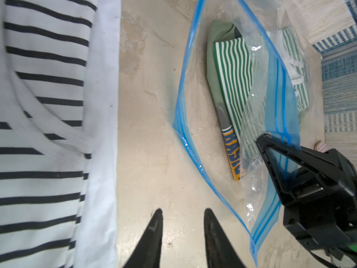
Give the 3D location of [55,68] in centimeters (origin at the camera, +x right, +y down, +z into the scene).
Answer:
(-11.2, -5.7, 14.0)

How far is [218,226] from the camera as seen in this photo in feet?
0.265

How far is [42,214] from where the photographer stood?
130 millimetres

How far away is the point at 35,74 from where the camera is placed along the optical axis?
13.4 centimetres

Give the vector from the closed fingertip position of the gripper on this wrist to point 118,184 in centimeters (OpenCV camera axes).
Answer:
(-7.2, 0.6, 7.9)

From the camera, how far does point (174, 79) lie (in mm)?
220

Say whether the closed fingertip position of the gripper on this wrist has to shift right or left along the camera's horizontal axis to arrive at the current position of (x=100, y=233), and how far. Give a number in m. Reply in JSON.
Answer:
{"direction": "left", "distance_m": 0.080}

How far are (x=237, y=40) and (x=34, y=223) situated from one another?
32.8 cm

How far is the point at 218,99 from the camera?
9.57 inches

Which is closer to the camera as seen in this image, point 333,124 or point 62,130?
point 62,130

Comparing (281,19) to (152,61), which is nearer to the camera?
(152,61)

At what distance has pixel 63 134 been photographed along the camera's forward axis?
0.463 ft

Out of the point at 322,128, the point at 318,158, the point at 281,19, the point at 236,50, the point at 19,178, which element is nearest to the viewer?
the point at 19,178

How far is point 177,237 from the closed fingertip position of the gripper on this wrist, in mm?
142

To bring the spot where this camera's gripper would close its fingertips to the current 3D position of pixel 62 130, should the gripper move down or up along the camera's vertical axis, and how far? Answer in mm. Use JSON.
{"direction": "up", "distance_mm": 52}

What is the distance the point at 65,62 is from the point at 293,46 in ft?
1.766

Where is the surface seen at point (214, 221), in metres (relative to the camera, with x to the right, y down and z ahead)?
(0.021, 0.047, 0.086)

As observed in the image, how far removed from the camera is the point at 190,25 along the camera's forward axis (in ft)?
0.787

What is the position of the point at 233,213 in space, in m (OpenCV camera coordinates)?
(0.098, 0.130, 0.262)

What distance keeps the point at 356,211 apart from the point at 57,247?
0.264m

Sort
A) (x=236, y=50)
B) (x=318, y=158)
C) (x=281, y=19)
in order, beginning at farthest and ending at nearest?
(x=281, y=19)
(x=236, y=50)
(x=318, y=158)

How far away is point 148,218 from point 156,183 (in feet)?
0.128

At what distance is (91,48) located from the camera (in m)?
0.159

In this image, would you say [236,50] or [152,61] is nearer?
[152,61]

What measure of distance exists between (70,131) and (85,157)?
26mm

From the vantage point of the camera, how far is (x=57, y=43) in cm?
14.2

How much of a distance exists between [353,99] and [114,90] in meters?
0.777
